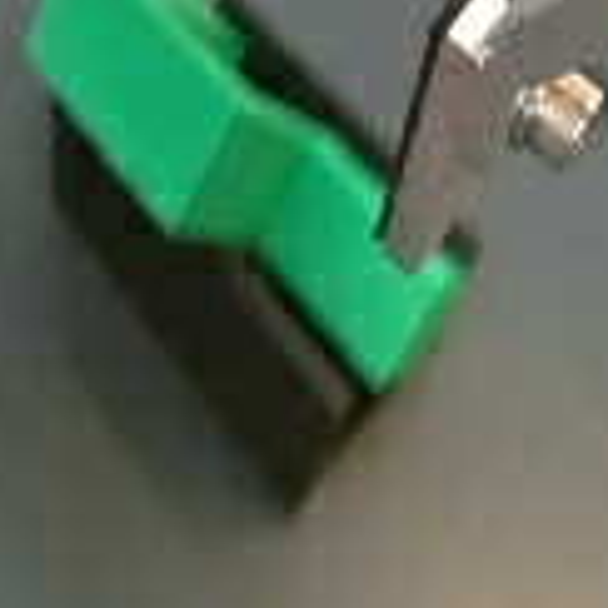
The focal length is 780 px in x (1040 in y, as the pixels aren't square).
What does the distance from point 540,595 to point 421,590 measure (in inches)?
1.54

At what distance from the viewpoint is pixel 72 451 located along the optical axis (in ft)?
0.767

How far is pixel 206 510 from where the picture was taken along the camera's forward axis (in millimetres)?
239

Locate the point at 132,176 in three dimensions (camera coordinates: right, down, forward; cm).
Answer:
(-4.4, -2.4, 19.4)

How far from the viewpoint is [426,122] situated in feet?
0.386

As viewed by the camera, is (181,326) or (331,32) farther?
(331,32)

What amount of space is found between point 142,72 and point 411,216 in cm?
9.1

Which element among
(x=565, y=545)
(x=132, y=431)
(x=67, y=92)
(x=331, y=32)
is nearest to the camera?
(x=67, y=92)

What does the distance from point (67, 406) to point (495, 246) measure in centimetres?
17.6

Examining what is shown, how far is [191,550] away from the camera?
23.2 centimetres

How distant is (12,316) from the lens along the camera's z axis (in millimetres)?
247

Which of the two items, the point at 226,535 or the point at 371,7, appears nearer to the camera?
the point at 226,535

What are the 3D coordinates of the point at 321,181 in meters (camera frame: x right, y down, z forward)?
(0.005, -0.028, 0.235)

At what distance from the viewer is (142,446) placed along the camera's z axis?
24.2cm

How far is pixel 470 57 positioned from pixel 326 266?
130mm

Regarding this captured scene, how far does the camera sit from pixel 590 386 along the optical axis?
30.4 centimetres

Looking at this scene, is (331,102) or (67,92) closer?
(67,92)

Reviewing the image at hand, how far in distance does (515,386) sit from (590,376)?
32mm

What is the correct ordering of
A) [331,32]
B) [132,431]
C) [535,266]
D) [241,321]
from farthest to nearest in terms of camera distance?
[331,32], [535,266], [132,431], [241,321]

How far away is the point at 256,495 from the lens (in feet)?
0.807

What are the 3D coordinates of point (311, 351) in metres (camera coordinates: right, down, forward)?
(0.001, 0.009, 0.215)

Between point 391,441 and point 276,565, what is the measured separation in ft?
0.176

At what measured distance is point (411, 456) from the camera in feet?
0.880
